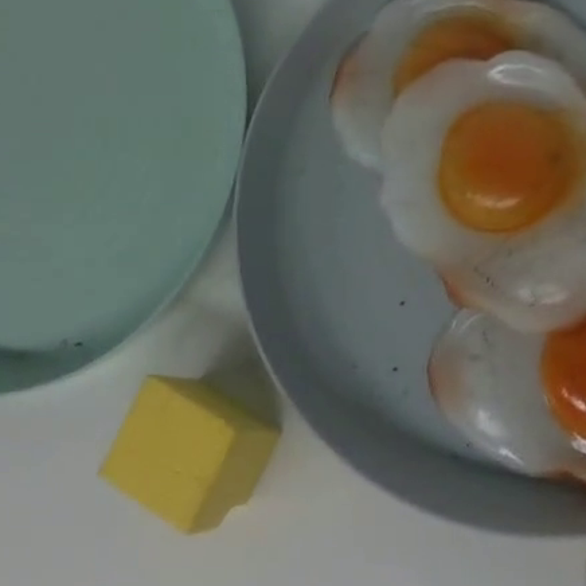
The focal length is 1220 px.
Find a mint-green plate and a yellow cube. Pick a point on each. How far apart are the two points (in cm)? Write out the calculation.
Mint-green plate: pixel (19, 109), depth ≈ 44.2 cm
Yellow cube: pixel (187, 458), depth ≈ 35.7 cm
Offset across the image ≈ 12.9 cm
Depth offset = 44.2 - 35.7 = 8.5 cm
Distance = √(offset across the image² + depth offset²) = √(12.9² + 8.5²) = 15.4 cm
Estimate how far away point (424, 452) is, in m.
0.362
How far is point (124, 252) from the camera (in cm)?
41.5
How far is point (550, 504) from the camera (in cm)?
34.1
